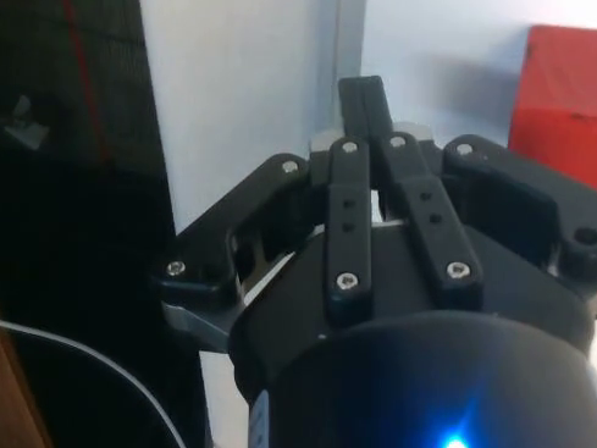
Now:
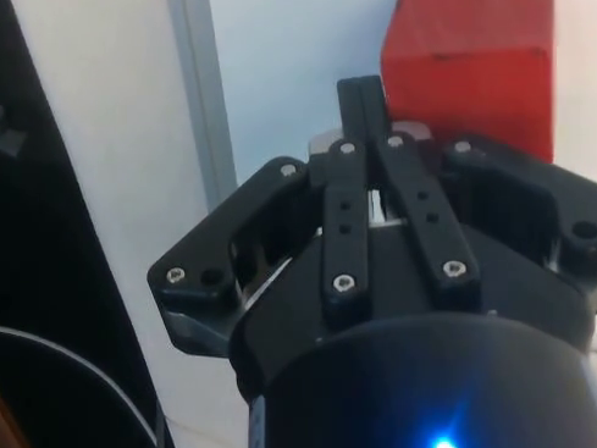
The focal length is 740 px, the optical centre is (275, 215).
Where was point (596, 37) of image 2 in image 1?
out of view
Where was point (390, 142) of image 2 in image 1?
moved
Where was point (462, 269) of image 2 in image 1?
moved
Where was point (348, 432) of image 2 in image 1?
on the gripper
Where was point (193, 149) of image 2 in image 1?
hidden
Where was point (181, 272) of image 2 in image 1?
moved
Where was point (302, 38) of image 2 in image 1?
[448, 86]
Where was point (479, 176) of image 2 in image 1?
moved
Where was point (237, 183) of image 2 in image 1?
hidden
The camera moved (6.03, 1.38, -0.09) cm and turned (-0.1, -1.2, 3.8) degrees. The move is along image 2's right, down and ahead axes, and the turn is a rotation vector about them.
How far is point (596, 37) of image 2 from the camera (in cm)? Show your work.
Match in image 1: out of view, so can't triangulate
Estimated depth ≈ 26.2 cm
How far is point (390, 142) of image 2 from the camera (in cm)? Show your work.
Match in image 1: it moved, so can't triangulate
Estimated depth ≈ 19.7 cm
